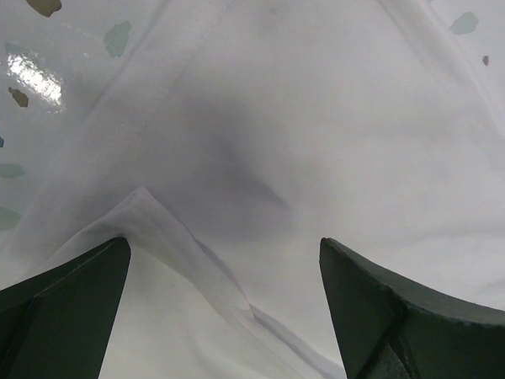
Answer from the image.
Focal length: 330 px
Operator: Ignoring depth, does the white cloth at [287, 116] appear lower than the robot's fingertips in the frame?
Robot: No.
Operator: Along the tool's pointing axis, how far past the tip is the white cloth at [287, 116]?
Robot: Approx. 0.043 m.
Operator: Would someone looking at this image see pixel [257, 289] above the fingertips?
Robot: No.
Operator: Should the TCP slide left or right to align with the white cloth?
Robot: Right.
